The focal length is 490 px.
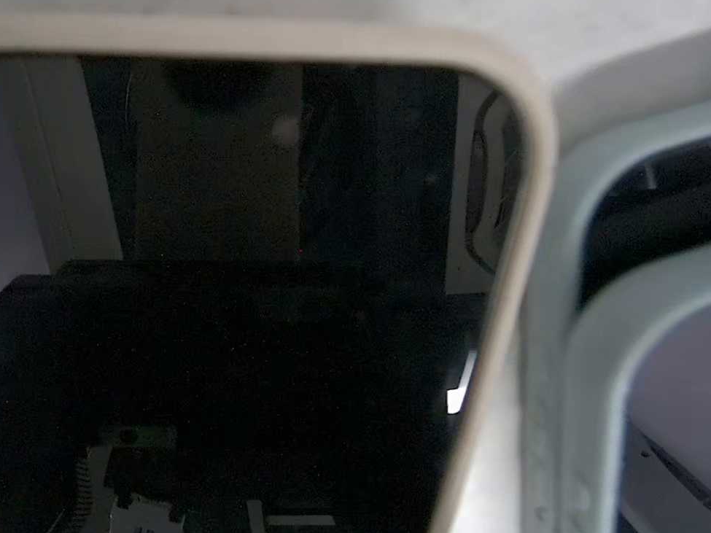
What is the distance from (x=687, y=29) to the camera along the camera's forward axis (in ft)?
0.30

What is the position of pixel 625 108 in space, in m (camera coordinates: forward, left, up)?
(0.093, -0.039, 0.023)

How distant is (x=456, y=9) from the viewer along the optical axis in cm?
7.7

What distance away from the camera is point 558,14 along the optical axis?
0.271ft

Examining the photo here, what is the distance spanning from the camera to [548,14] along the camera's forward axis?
0.269 feet

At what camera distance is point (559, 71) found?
86 mm

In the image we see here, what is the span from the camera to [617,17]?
0.09 meters

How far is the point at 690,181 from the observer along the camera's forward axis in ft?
0.30

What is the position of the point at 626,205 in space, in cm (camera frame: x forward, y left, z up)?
(8.9, -3.8, 0.8)

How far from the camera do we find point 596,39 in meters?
0.09

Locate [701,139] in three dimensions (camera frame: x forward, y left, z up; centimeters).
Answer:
(9.0, -4.7, 1.7)

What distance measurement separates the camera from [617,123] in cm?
9.3
